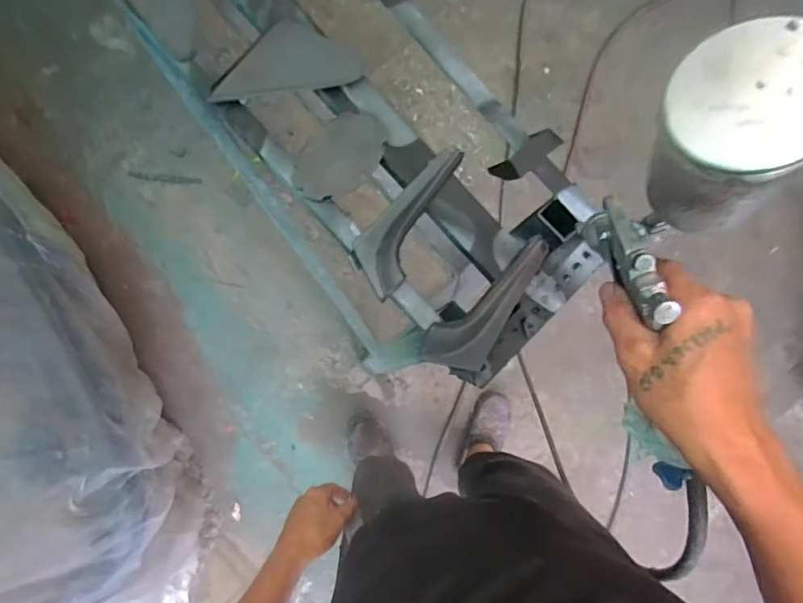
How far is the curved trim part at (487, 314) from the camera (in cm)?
58.6
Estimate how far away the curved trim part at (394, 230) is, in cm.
57.1
